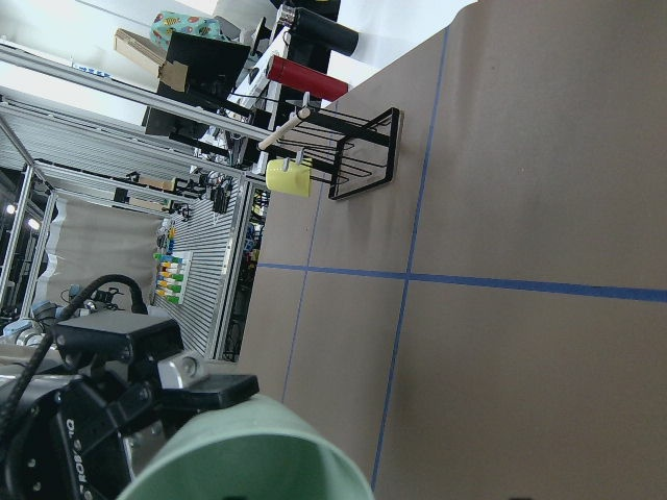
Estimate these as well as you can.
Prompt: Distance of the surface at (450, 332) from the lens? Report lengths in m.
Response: About 0.609 m.

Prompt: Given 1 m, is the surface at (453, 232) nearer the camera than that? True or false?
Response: True.

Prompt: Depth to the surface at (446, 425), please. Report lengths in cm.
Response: About 58.2 cm.

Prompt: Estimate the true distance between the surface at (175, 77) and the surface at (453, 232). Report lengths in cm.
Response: About 176.3 cm.

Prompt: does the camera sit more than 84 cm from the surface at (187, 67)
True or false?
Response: True.

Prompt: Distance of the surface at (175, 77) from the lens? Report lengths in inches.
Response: About 80.0 in.

